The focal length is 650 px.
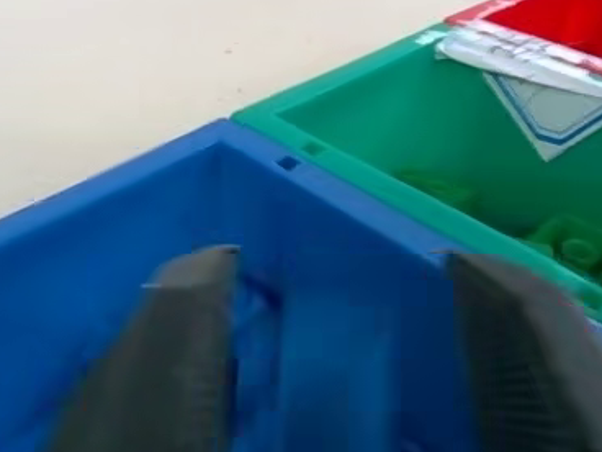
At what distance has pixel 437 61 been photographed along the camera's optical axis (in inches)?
10.52

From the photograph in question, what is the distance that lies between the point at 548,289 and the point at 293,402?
4.48 inches

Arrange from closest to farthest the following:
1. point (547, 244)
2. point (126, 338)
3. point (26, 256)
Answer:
point (126, 338) < point (26, 256) < point (547, 244)

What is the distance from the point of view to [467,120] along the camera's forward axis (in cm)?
27.5

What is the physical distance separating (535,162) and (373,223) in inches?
5.01

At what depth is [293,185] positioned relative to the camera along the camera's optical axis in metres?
0.182

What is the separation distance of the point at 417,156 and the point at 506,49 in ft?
0.178

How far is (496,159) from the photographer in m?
0.275

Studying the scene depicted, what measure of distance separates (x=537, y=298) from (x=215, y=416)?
0.041 metres

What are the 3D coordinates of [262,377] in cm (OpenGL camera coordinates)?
(-1.2, -4.6, -19.6)

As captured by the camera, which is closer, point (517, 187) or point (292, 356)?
point (292, 356)

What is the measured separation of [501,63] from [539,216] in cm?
6.6

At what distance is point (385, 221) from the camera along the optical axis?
16.7 centimetres

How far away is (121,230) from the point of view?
184 millimetres

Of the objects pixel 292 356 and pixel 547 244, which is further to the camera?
pixel 547 244

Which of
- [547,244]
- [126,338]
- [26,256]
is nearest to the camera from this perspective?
[126,338]

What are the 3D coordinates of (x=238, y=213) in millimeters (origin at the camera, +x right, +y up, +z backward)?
(-20, 4, -205)

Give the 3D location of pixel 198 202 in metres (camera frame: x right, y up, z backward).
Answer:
(-0.031, 0.007, -0.198)

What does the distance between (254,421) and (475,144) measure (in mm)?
157

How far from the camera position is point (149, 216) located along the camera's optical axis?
189mm

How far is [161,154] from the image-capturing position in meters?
0.193

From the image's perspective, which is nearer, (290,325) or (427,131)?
(290,325)

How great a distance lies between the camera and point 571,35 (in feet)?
1.171
